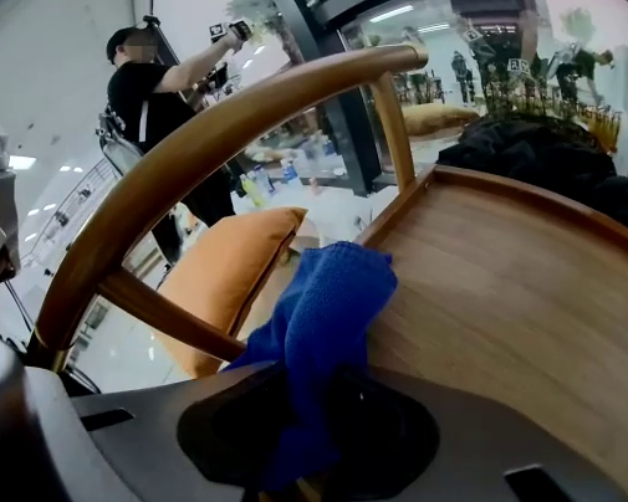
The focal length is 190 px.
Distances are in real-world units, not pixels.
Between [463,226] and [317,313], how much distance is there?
136mm

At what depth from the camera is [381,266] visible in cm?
9.4

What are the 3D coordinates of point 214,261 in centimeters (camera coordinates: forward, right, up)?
(45.8, -26.1, -2.4)

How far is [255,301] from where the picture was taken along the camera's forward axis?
1.514ft

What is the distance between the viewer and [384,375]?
7.2 centimetres

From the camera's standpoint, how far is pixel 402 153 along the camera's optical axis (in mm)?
161

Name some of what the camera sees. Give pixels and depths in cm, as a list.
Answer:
- rumpled blue cloth (327, 316): 8.4 cm
- curved wooden handle (217, 117): 7.1 cm

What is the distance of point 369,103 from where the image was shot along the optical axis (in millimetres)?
582

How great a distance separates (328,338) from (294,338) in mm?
17

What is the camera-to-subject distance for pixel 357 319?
3.26 inches

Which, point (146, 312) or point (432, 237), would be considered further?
point (432, 237)

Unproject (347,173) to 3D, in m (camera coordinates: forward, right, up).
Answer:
(0.732, 0.134, 0.314)

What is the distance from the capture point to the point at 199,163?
74 mm

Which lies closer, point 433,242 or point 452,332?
point 452,332

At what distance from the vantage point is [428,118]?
0.86 m

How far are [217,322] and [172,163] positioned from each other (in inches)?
14.15

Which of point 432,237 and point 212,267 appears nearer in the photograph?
point 432,237

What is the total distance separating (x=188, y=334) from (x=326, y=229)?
0.63 meters
